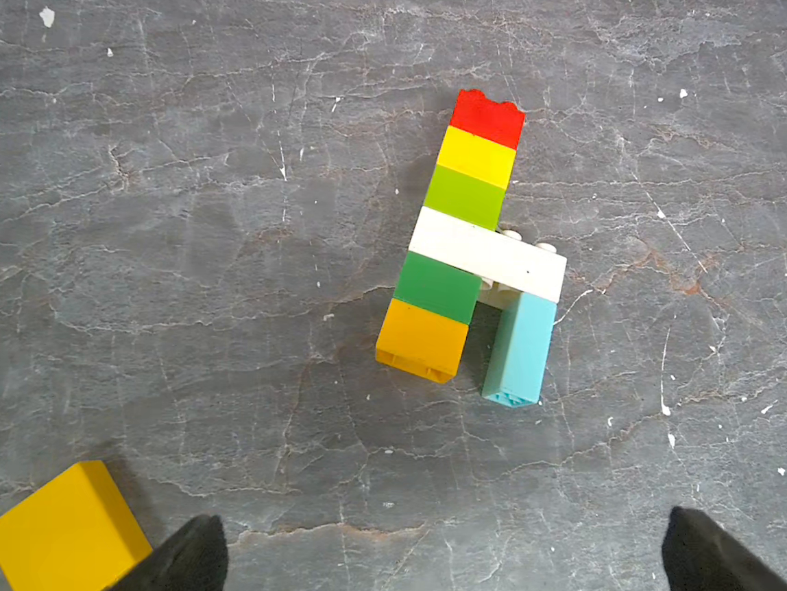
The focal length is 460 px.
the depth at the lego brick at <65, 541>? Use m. 0.152 m
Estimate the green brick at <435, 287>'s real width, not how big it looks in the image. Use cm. 1.9 cm
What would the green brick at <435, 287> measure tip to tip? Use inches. 1.2 in
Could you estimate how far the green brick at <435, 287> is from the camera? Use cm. 17.9 cm
